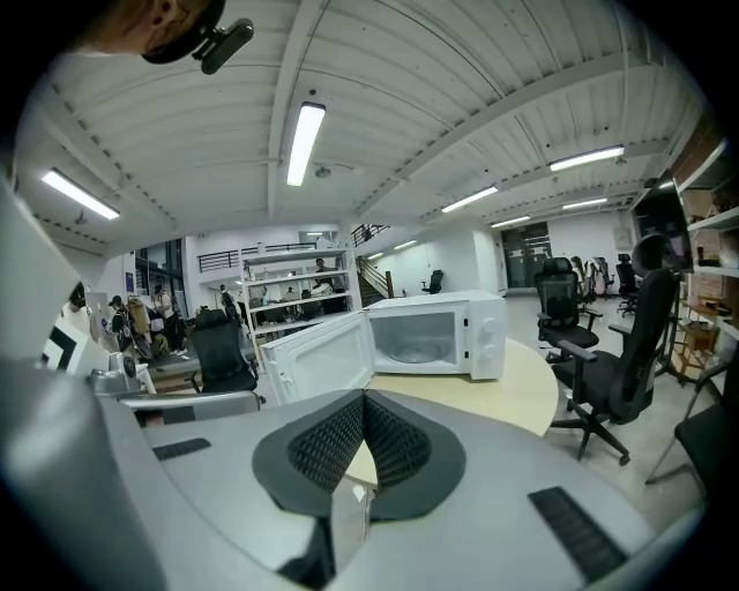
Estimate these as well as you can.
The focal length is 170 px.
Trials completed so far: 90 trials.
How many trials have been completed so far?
90 trials
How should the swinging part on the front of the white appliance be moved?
Gently, along its hinge
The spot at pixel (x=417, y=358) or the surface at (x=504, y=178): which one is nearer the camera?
the spot at pixel (x=417, y=358)
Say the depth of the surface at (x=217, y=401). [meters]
roughly 0.09 metres
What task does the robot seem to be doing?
Possibly opening or closing a microwave
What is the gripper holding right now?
Nothing visible
